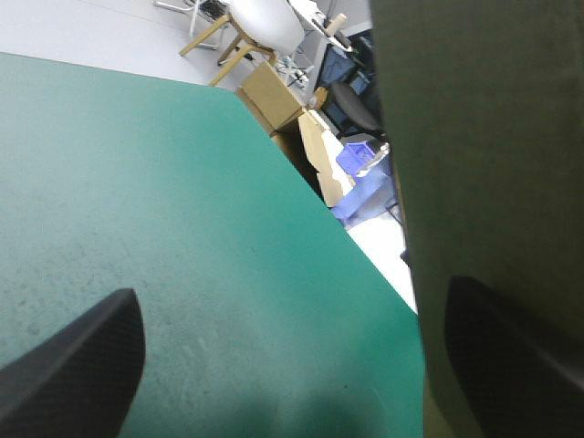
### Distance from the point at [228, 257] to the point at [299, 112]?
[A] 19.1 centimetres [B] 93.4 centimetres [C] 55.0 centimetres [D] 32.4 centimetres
B

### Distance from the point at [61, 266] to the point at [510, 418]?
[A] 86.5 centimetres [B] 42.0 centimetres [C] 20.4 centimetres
B

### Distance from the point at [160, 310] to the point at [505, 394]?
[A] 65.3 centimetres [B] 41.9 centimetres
B

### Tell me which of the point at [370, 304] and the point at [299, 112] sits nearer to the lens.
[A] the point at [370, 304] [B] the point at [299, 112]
A

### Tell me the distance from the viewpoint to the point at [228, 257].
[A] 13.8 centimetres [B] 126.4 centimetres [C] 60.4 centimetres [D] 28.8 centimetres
C

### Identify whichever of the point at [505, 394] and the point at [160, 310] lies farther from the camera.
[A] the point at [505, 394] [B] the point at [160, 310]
B

